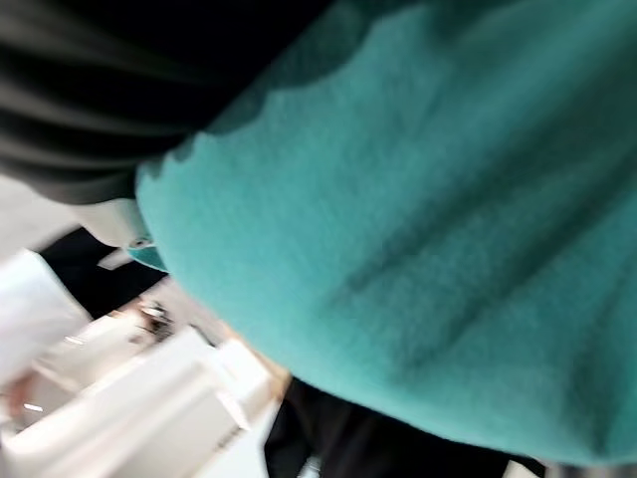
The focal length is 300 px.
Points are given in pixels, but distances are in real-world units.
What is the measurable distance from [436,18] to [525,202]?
0.203 feet

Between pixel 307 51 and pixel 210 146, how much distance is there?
3.0cm

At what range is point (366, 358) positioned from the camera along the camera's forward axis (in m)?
0.09

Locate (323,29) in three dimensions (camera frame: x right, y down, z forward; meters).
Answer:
(0.003, -0.043, 0.059)

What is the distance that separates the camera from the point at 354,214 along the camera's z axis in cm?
10.3

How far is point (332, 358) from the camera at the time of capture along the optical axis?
0.10 metres

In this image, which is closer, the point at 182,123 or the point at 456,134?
the point at 182,123

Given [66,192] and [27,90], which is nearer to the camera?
[27,90]

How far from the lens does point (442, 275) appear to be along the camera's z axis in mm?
83

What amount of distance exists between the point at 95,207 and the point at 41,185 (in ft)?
0.06

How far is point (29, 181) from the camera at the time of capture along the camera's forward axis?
76mm

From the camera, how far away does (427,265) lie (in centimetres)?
8.2

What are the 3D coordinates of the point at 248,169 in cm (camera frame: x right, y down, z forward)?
(-1.6, -2.1, 7.8)

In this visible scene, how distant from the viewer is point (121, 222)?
10.5 centimetres

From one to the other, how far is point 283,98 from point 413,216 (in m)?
0.06

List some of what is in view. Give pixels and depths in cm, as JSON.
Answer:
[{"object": "green cloth", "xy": [418, 228], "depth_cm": 8.6}, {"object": "dark cover", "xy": [109, 89], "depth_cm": 5.6}]

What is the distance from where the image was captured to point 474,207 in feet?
0.26

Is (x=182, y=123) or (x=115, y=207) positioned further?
(x=115, y=207)
